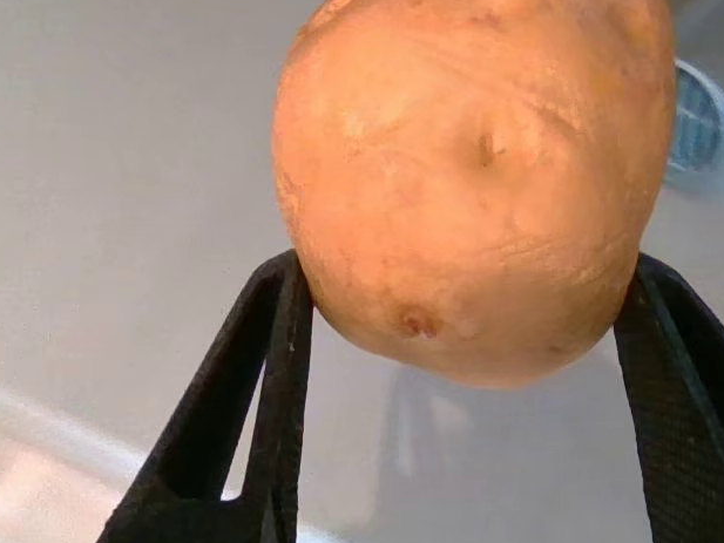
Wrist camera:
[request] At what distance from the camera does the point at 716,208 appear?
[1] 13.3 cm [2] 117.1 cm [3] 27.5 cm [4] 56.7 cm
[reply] 3
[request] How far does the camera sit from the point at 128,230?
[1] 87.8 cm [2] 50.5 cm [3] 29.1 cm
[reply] 3
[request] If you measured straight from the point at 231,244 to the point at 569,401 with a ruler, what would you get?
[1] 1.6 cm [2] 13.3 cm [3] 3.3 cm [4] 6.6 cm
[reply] 2
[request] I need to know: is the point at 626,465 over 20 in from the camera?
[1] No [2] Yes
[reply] 1
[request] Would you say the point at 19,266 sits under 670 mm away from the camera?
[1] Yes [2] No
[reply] 1
